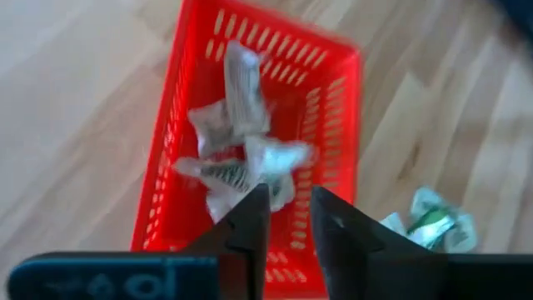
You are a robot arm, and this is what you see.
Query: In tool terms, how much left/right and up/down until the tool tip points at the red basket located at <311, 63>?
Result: 2.0 cm right, 4.9 cm up
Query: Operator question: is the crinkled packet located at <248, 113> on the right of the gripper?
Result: no
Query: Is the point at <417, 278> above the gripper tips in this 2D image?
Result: no
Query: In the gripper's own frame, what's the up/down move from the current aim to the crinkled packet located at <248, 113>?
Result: 1.8 cm up
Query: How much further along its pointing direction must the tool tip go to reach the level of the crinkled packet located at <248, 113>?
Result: roughly 8.3 cm
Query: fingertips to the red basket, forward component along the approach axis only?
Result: roughly 10.4 cm
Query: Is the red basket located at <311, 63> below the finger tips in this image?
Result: no
